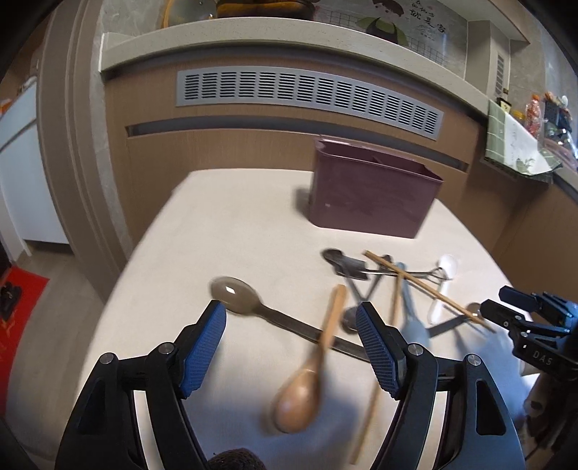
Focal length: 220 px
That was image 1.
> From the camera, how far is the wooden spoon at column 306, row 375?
14.1 centimetres
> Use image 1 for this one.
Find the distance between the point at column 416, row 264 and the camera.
26.7 centimetres
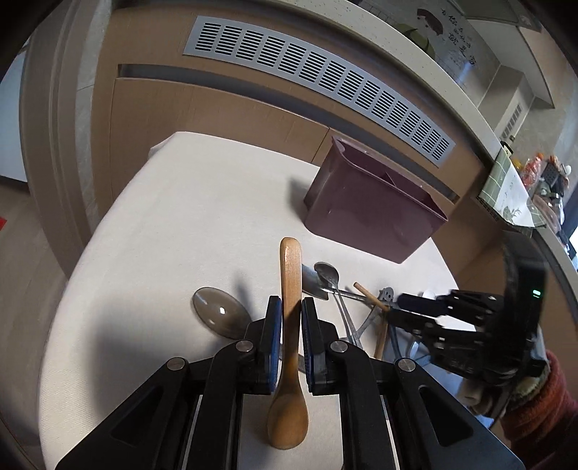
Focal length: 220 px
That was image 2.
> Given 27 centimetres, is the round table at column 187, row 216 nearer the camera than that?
Yes
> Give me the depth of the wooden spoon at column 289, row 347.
11.3 centimetres
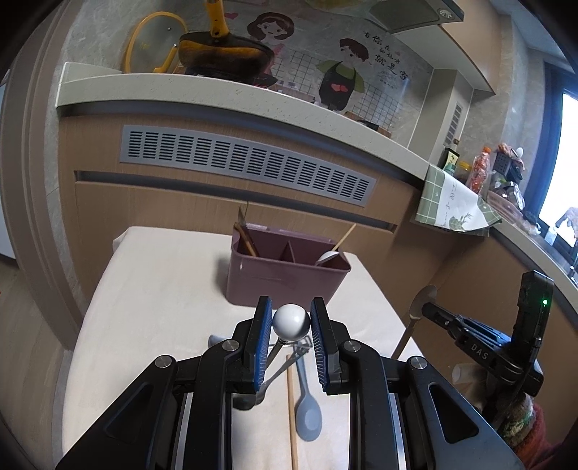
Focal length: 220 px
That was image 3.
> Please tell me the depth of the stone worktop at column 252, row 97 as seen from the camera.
33.1 centimetres
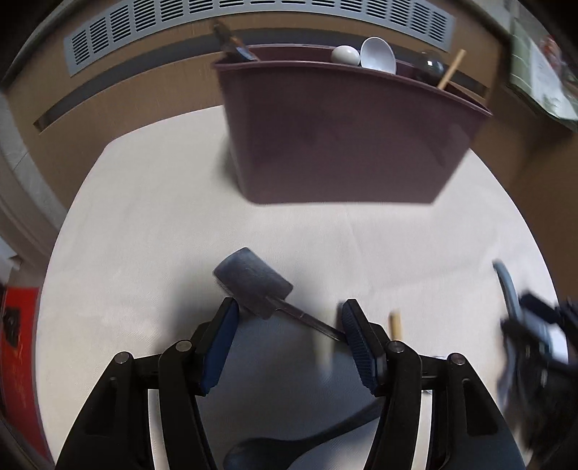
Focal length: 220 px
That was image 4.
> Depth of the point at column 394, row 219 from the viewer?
16.2 centimetres
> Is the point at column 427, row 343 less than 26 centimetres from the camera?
Yes
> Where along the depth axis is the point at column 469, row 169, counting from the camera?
21.7 centimetres
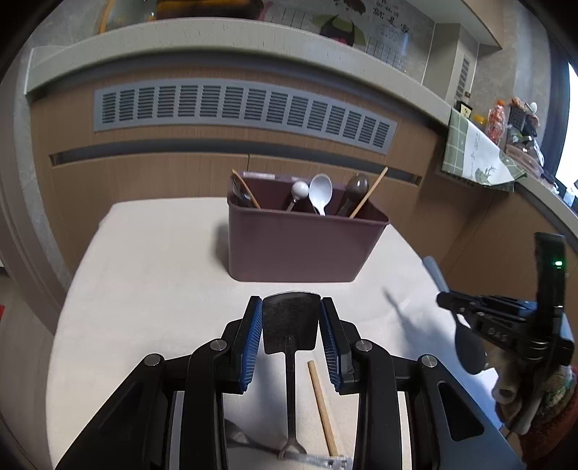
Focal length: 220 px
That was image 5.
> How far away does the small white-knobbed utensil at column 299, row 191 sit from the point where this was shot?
26.3 centimetres
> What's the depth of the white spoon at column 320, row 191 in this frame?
27.6 centimetres
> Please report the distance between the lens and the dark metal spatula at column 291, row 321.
12.3 centimetres
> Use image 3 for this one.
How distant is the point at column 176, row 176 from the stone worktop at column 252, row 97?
21.8 centimetres
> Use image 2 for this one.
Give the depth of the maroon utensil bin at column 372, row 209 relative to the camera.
25.0 centimetres
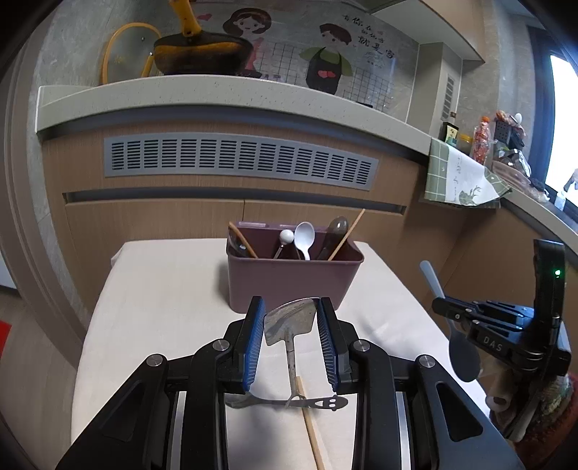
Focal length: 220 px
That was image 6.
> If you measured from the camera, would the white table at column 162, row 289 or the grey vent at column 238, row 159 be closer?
The white table
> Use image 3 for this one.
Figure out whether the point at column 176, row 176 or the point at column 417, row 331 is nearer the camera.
The point at column 176, row 176
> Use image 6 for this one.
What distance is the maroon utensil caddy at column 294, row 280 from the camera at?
29.3 centimetres
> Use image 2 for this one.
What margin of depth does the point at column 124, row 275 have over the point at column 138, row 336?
2.3 centimetres
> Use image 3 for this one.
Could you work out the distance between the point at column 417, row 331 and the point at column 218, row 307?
95.7 centimetres
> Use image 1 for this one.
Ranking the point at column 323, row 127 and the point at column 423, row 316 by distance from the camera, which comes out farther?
The point at column 323, row 127
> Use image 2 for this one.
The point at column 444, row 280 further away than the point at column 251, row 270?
Yes
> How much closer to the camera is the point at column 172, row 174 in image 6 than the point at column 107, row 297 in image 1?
14.5 centimetres
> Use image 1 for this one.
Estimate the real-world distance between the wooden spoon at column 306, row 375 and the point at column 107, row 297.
69.7 centimetres
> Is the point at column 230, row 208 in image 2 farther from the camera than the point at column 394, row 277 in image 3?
No
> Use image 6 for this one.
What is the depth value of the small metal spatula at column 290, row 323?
13.0 centimetres
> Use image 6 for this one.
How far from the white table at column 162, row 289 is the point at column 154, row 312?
4.9 centimetres
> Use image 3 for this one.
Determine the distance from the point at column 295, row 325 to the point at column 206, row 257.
35.1 centimetres
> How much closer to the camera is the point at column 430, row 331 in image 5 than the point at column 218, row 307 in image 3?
7.5 centimetres
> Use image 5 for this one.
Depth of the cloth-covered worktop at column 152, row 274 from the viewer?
23.8 centimetres
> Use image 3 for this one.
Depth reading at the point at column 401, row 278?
77.3 centimetres
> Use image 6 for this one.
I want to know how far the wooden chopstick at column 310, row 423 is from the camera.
18.8 centimetres
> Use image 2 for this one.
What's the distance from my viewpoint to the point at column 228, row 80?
29.5 centimetres
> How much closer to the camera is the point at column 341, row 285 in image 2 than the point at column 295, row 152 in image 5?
15.6 centimetres
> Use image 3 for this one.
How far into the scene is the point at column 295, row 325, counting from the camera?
11.2 centimetres
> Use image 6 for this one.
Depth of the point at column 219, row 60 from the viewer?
40.4 centimetres
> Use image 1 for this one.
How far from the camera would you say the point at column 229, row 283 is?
19.3 centimetres
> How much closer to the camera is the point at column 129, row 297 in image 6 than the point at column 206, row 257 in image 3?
13.9 centimetres
